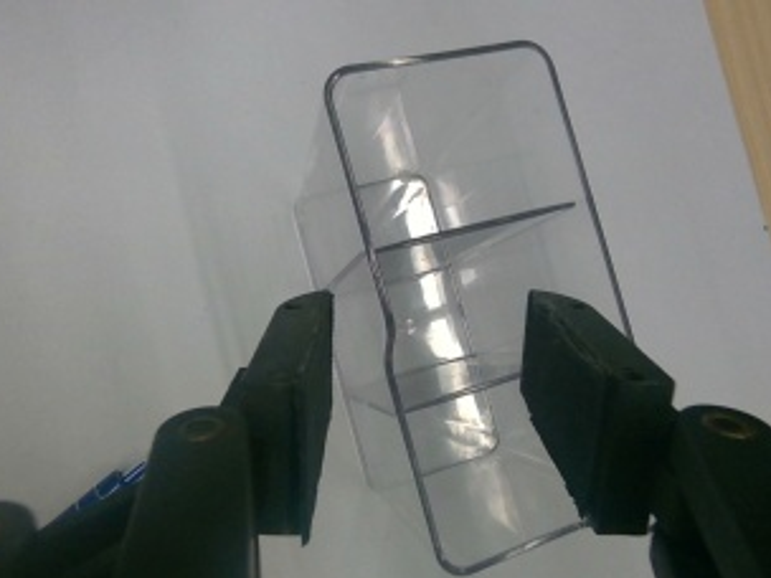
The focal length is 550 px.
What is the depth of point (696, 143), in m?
0.276
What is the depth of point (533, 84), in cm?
14.5
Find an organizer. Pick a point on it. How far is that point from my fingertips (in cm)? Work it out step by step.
Where the fingertips would meet: pixel (422, 335), depth ≈ 11.2 cm
Organizer: pixel (445, 214), depth ≈ 24.1 cm
Forward = object depth − fingertip depth = 24.1 − 11.2 = 12.9 cm
Right of the fingertips ≈ 2.0 cm
Down from the fingertips ≈ -4.5 cm
Distance = √(forward² + right² + down²) = √(12.9² + 2.0² + (-4.5)²) = 13.8 cm
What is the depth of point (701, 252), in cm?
26.9
